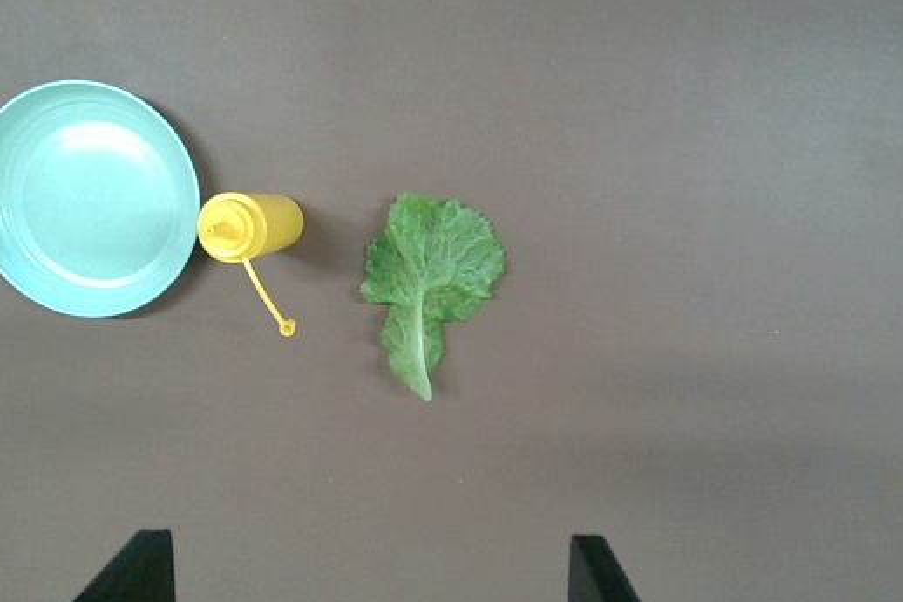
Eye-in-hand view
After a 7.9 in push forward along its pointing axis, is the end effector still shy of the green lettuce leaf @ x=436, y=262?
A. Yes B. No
A
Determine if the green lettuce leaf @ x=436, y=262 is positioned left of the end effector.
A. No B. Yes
A
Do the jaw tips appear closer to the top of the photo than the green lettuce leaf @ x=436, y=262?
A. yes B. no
B
